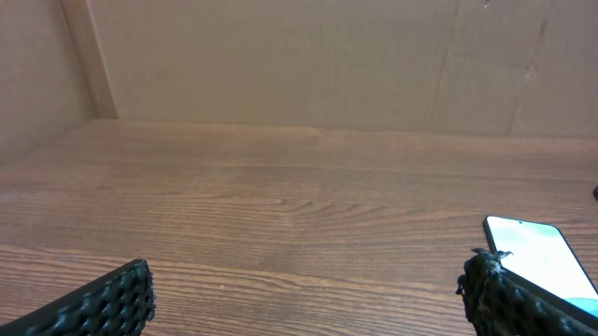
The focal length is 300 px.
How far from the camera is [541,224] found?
0.344 m

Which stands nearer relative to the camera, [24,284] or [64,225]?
[24,284]

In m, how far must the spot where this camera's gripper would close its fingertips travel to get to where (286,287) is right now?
0.207

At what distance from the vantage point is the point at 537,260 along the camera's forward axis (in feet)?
0.981

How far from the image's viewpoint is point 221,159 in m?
0.505

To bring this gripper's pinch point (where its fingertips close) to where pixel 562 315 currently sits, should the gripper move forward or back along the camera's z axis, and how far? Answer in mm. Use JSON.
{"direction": "back", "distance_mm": 33}

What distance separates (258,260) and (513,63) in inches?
21.19

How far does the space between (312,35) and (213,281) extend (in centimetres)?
43.7

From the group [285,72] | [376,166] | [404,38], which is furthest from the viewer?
[285,72]

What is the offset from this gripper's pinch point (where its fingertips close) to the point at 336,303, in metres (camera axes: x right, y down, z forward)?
(0.034, 0.087, 0.176)

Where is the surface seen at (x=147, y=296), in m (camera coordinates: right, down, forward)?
(-0.044, 0.037, 0.087)

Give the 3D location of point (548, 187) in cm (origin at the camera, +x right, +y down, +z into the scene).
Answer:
(35.0, 2.6, 42.3)

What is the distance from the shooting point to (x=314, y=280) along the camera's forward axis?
0.961 feet

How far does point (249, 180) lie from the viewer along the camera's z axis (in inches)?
17.59

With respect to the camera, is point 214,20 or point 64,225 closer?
point 64,225

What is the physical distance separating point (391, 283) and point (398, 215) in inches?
4.25

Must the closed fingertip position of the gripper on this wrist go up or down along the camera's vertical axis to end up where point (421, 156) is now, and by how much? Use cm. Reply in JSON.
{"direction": "up", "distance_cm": 5.4}

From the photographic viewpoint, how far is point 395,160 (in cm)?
49.4

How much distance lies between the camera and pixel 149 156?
0.519 m

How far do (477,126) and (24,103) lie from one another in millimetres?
837

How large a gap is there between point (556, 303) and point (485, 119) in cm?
59.9

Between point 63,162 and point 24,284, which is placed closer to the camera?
point 24,284

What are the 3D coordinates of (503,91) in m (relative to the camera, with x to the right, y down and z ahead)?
(0.367, -0.140, 0.543)

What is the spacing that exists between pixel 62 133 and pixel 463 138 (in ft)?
2.583

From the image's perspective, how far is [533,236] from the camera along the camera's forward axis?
1.076 ft

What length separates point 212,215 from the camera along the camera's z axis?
1.250 feet

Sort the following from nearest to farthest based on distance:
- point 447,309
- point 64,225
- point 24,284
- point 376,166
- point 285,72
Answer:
point 447,309
point 24,284
point 64,225
point 376,166
point 285,72
